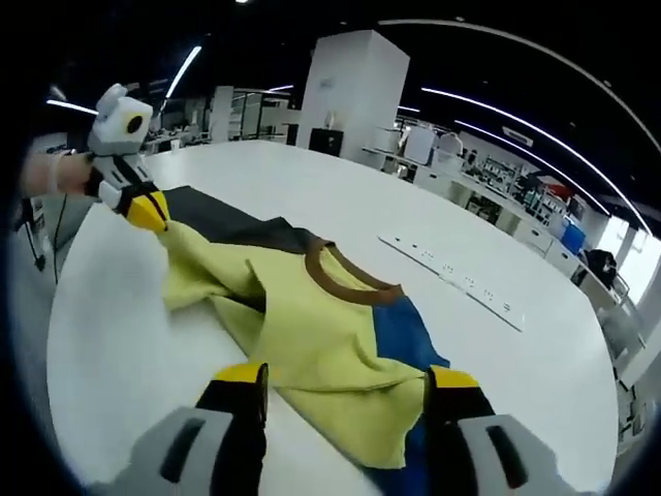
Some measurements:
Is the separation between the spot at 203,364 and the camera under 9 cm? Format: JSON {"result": false}
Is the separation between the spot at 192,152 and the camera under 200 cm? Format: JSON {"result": true}
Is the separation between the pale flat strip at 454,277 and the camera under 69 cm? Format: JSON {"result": true}
